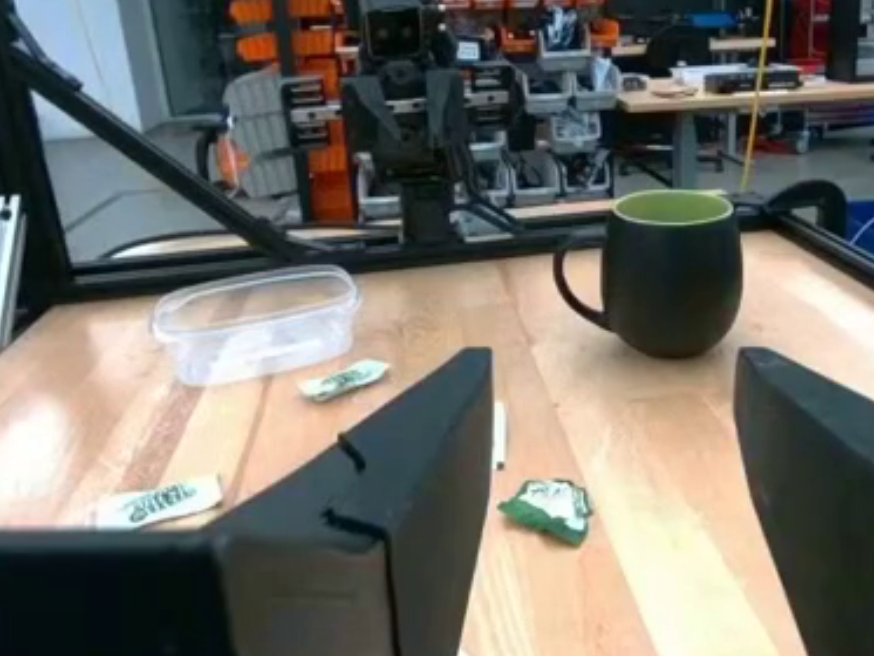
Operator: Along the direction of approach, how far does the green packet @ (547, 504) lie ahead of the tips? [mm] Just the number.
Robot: 216
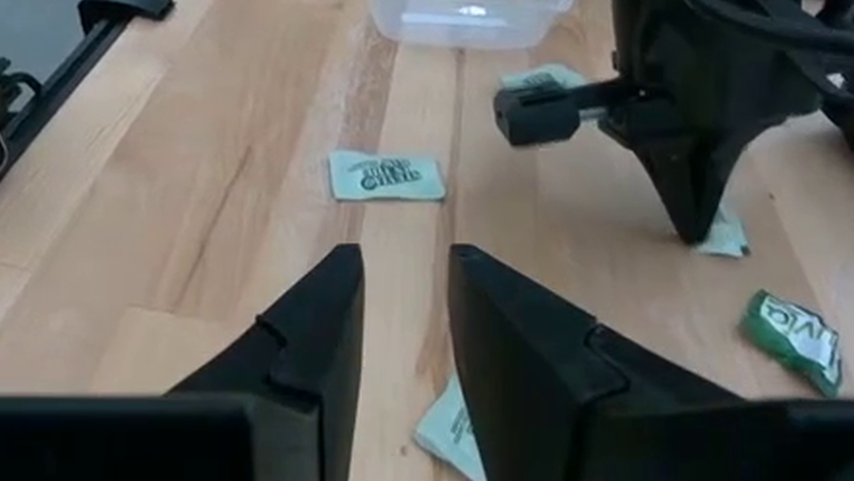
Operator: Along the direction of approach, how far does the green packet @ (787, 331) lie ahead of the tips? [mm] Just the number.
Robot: 149
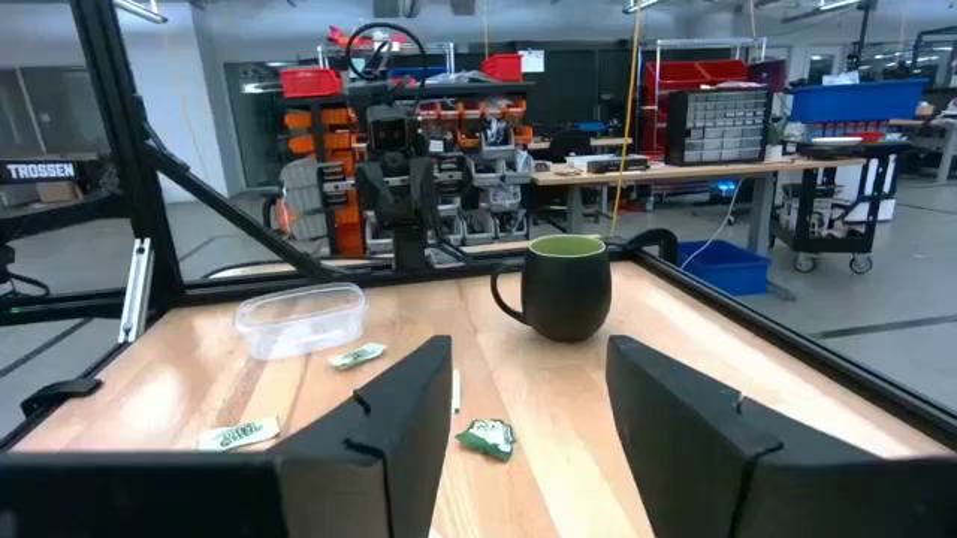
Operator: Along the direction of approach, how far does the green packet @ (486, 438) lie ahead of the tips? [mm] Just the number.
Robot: 212
